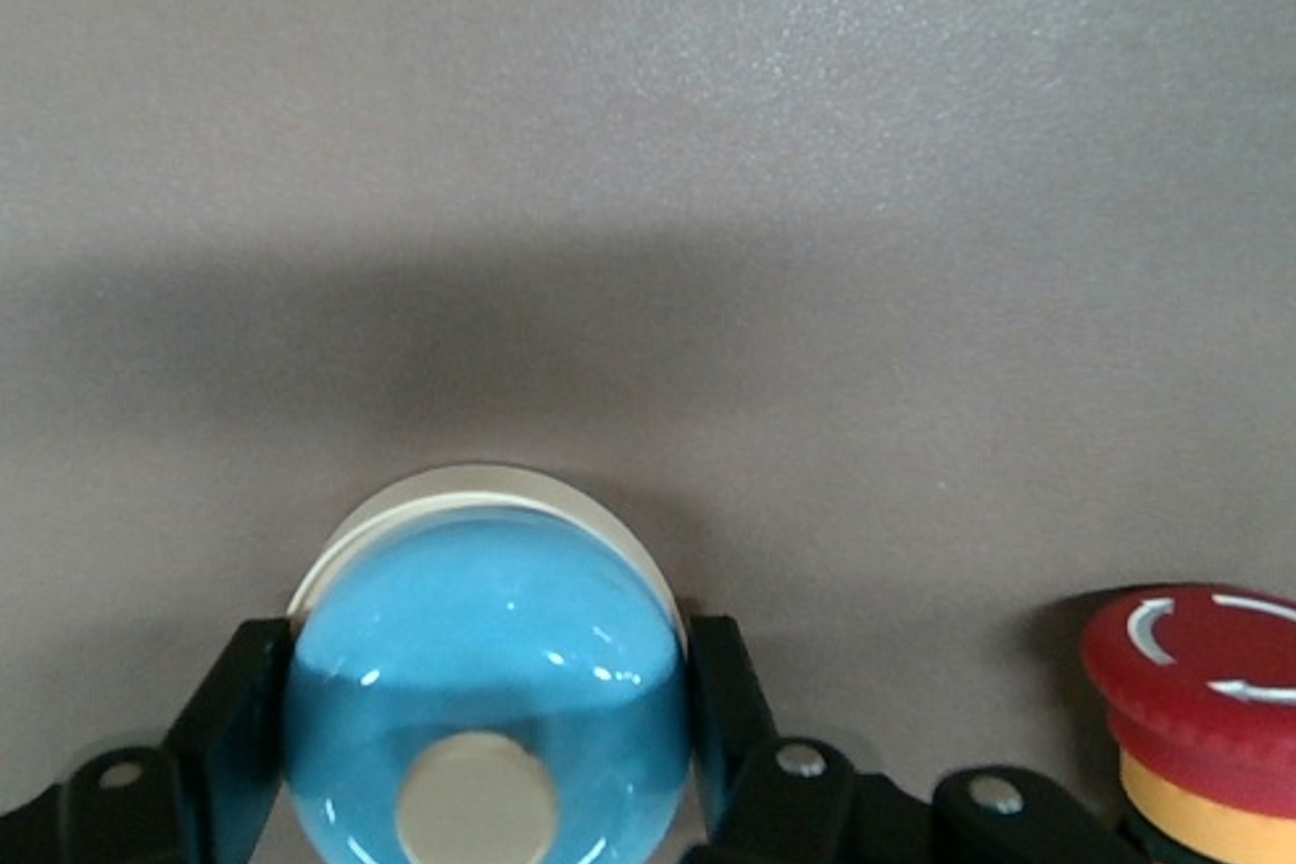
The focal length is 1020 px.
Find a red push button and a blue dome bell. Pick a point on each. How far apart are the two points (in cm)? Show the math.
Red push button: at (1249, 723), depth: about 12.0 cm
Blue dome bell: at (488, 694), depth: about 12.8 cm
Gap in the image plane: about 9.1 cm
Depth gap = 12.8 - 12.0 = 0.8 cm
Distance = sqrt(gap in the image plane^2 + depth gap^2) = sqrt(9.1^2 + 0.8^2) = 9.1 cm
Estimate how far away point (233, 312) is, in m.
0.16
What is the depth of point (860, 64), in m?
0.15
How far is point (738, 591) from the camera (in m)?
0.15
